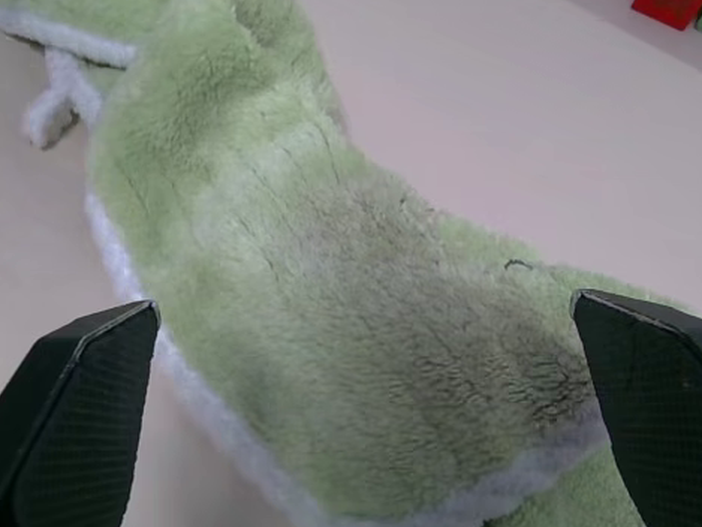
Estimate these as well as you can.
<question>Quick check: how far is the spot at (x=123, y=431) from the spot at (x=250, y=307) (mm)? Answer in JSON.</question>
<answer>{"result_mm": 60}</answer>
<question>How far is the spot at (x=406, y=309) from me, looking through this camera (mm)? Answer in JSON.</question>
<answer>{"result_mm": 133}</answer>
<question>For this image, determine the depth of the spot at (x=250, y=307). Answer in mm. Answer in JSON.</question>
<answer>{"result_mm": 140}</answer>
